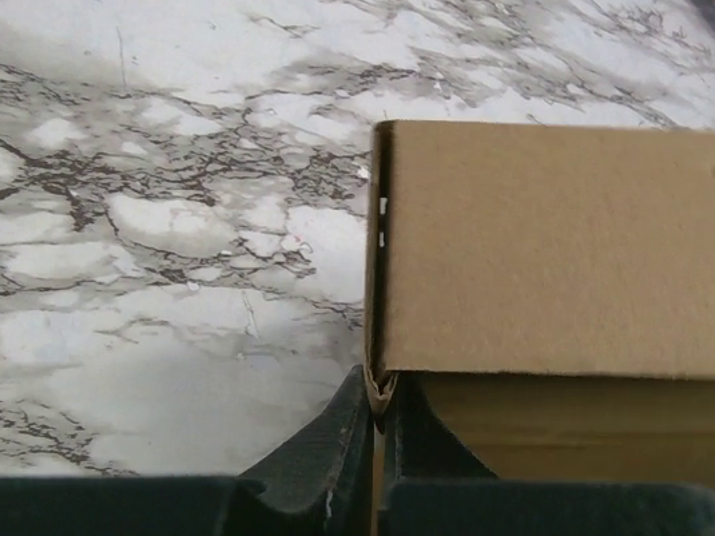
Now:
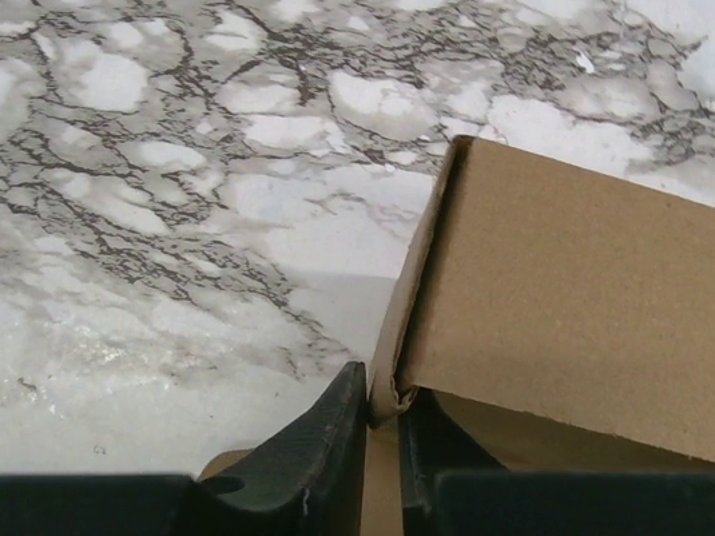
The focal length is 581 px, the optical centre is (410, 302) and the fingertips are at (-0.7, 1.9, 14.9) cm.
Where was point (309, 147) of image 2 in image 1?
[93, 274]
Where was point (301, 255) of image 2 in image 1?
[99, 396]
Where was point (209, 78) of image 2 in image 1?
out of view
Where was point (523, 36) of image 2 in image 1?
[305, 155]
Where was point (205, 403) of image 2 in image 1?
out of view
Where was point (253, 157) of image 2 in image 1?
[20, 291]
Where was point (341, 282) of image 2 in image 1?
[157, 418]
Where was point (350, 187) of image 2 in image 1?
[151, 311]
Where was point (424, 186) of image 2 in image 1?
[235, 302]
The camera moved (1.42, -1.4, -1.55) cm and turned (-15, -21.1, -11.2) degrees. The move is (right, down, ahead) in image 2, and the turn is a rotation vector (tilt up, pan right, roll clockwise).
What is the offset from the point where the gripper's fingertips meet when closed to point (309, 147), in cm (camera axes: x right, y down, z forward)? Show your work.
Same point in image 1: (93, 274)
Lens distortion: small
Without the rotation = (93, 274) rotated by (15, 21.1, 11.2) degrees = (348, 89)
Parallax in y = 89 - 147 = -58 px
Pixels from centre = 89 - 302 = -213 px
Depth = (focal length · move down - pixels from centre · move ahead) / parallax = (581 · (-1.4) - (-213) · (-1.55)) / (-58) = (-813.4 - 330.15) / (-58) = -1143.55 / (-58) = 19.7 cm
Right of the camera = (x - centre x) · depth / focal length = (309 - 410) · 19.7 / 581 = -3.4 cm
Down from the camera = (y - centre y) · depth / focal length = (147 - 302) · 19.7 / 581 = -5.3 cm
Offset = (right, down, depth) - fingertips = (-3.4, -5.3, 19.7) - (-0.7, 1.9, 14.9) = (-2.7, -7.2, 4.8) cm
If I closed now, would that point be between the fingertips? no
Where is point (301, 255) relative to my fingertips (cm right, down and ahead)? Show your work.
Same point in image 1: (99, 396)
Lens distortion: small
Without the rotation = (99, 396) rotated by (15, 21.1, 11.2) degrees = (341, 204)
Parallax in y = 204 - 255 = -51 px
Pixels from centre = 204 - 302 = -98 px
Depth = (focal length · move down - pixels from centre · move ahead) / parallax = (581 · (-1.4) - (-98) · (-1.55)) / (-51) = (-813.4 - 151.9) / (-51) = -965.3 / (-51) = 18.9 cm
Right of the camera = (x - centre x) · depth / focal length = (301 - 410) · 18.9 / 581 = -3.5 cm
Down from the camera = (y - centre y) · depth / focal length = (255 - 302) · 18.9 / 581 = -1.5 cm
Offset = (right, down, depth) - fingertips = (-3.5, -1.5, 18.9) - (-0.7, 1.9, 14.9) = (-2.8, -3.4, 4.0) cm
If I closed now, would that point be between the fingertips? no
